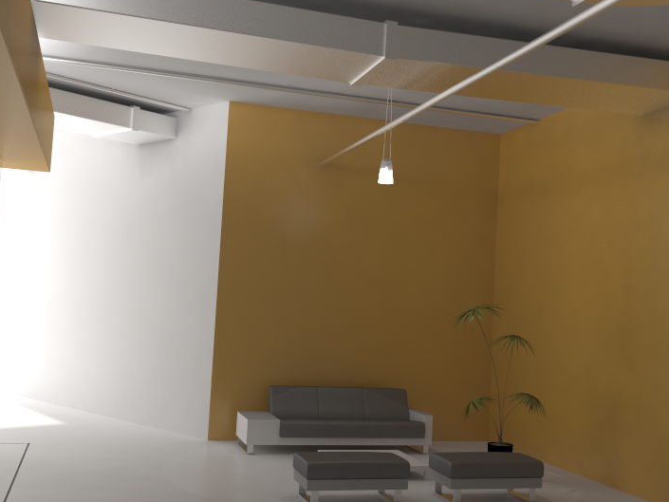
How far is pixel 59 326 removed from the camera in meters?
14.0

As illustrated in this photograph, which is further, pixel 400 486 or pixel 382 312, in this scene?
pixel 382 312

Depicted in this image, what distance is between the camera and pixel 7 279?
15.4 meters

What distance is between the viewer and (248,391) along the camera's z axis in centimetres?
1121

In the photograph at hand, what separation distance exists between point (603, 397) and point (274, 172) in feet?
16.8

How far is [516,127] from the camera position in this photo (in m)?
11.9

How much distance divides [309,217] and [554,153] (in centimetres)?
337

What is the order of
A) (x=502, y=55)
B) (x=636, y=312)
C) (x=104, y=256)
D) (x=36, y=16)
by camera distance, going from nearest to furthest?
(x=36, y=16), (x=502, y=55), (x=636, y=312), (x=104, y=256)

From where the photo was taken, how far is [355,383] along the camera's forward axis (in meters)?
11.6

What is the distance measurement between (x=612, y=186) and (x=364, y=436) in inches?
167

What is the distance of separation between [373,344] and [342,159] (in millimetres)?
2615

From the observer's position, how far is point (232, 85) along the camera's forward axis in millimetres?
10514

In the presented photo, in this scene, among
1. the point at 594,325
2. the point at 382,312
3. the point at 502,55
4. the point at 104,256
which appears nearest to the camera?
the point at 502,55

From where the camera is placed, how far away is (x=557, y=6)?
718 centimetres

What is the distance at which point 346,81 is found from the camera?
8154 millimetres

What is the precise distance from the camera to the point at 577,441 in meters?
9.92

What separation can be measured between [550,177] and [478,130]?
66.8 inches

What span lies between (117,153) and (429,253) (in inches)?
202

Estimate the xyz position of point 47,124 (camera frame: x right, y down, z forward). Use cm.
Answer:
(-314, -138, 930)

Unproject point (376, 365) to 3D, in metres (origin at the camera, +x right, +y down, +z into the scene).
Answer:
(0.58, 1.60, 11.71)

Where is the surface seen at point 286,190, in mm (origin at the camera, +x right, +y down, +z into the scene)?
(-658, -828, 11482)

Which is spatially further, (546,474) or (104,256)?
(104,256)

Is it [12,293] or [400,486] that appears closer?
[400,486]
